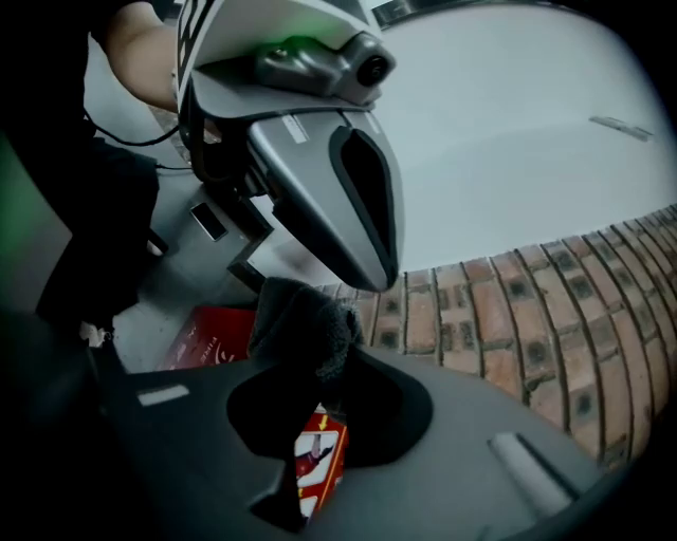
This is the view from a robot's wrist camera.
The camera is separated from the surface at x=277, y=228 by 602 millimeters.
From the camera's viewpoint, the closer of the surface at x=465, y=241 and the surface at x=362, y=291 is the surface at x=465, y=241.
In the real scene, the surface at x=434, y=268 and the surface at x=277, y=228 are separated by 552 millimeters, point to point.
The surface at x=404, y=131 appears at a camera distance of 268 millimeters.
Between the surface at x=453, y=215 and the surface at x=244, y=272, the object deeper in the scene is the surface at x=244, y=272.
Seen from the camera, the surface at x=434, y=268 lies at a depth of 312 millimeters.
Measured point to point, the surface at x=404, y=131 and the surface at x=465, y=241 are 263 millimeters apart.
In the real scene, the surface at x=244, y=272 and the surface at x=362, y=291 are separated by 435 millimeters, point to point.
